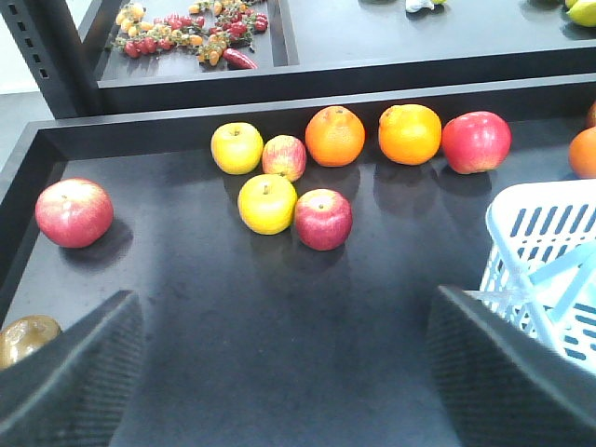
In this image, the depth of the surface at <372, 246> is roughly 24.2 inches.
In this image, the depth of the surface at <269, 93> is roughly 32.5 inches.
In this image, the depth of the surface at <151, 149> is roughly 30.2 inches.
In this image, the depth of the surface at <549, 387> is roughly 2.9 inches.
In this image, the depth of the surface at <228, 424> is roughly 18.3 inches.
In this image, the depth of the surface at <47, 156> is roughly 28.9 inches.
